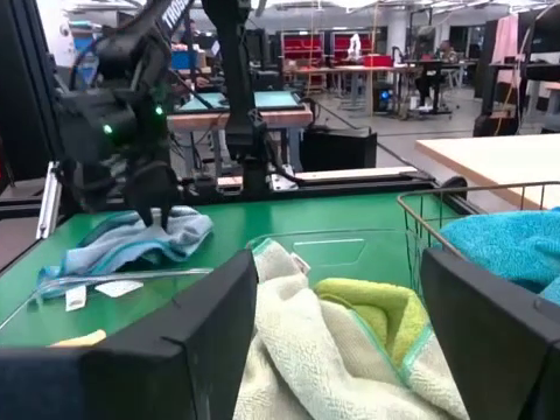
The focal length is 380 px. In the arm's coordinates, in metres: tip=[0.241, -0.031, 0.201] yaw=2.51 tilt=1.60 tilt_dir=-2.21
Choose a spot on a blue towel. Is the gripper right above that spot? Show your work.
Blue towel: at (547, 250)
Where the gripper would land: below the image
Offset right in the image: about 0.189 m
Offset up in the image: about 0.179 m
Image right, in the arm's axes = (cos(yaw), sin(yaw)) = (cos(2.51), sin(2.51)) = (-0.807, 0.590)
Image up, in the arm's axes = (-sin(yaw), cos(yaw)) = (-0.590, -0.807)
Move = offset right * image right + offset up * image up = 0.189 * (-0.807, 0.590) + 0.179 * (-0.590, -0.807) = (-0.258, -0.033) m
Target = tip + move = (0.241, -0.031) + (-0.258, -0.033) = (-0.017, -0.064) m
Length of the move = sqrt((-0.258)^2 + (-0.033)^2) = 0.260 m
Lined up (within 0.02 m)? 0.260 >= 0.02, so no
